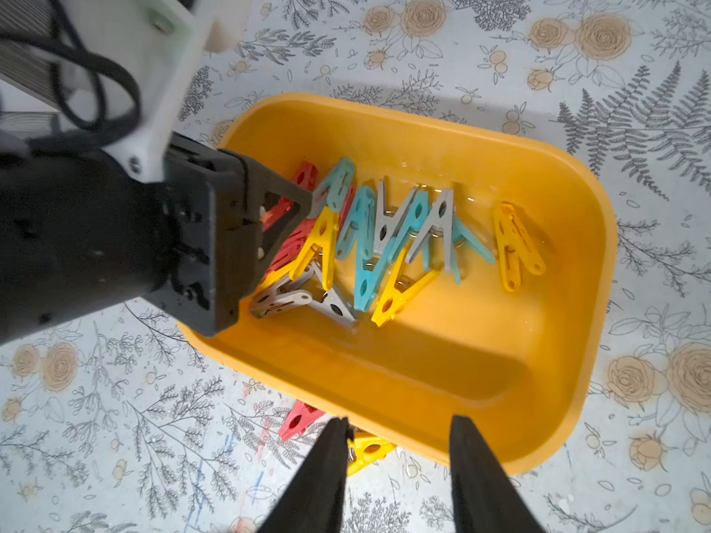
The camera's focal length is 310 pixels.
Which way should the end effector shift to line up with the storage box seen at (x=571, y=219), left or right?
right
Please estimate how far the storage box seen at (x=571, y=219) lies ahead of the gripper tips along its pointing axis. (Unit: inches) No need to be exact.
5in
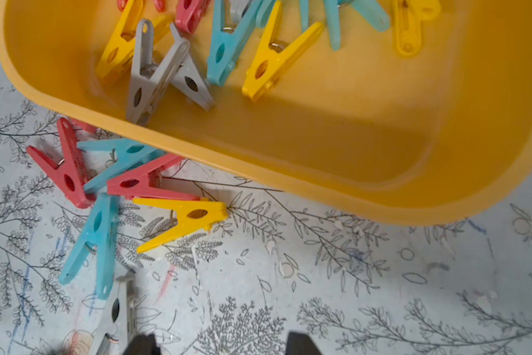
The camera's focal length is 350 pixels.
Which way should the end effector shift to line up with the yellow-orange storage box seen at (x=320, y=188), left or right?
right
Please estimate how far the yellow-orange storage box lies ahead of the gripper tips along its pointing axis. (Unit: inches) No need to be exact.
2in
